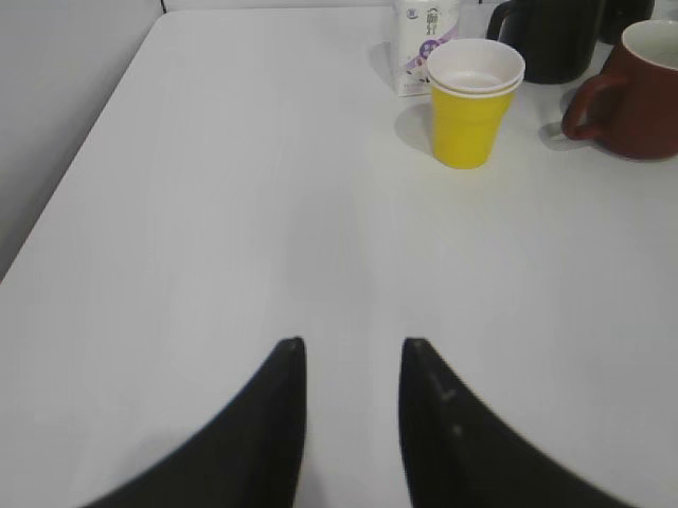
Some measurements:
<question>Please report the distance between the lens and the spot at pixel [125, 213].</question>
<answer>The depth is 16.3in.</answer>
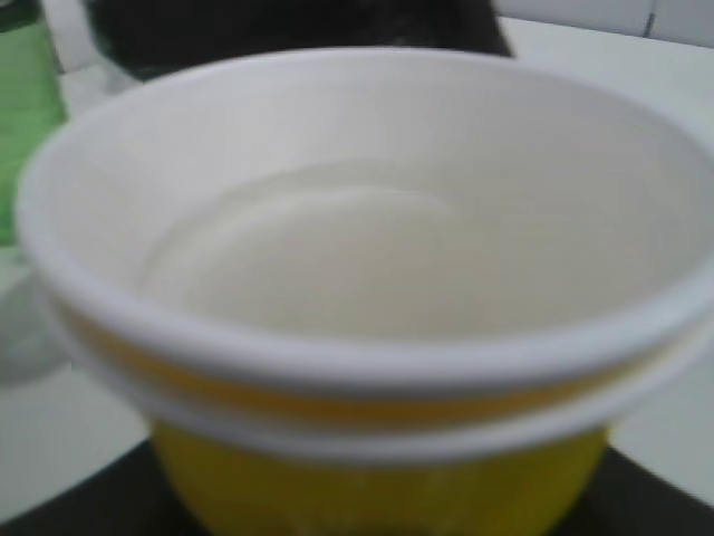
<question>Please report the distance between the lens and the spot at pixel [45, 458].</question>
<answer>The depth is 6.6in.</answer>
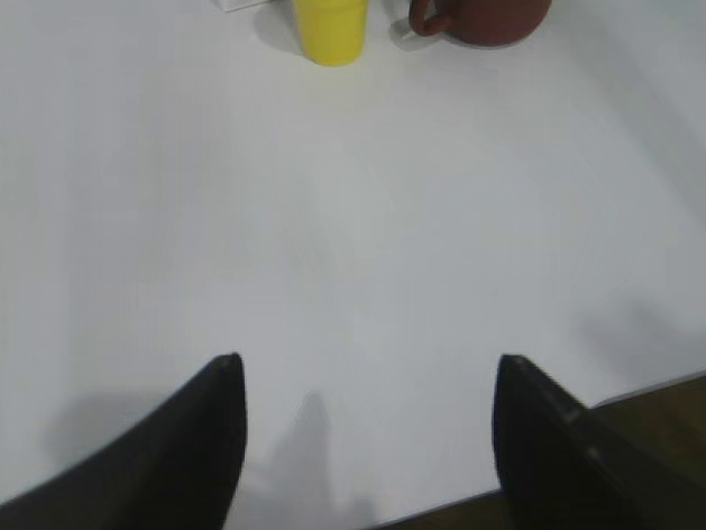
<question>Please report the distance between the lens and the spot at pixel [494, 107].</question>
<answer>The depth is 15.2in.</answer>
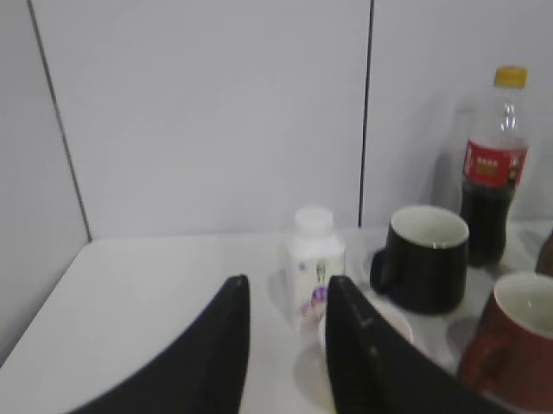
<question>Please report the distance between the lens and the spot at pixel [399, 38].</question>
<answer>The depth is 20.5in.</answer>
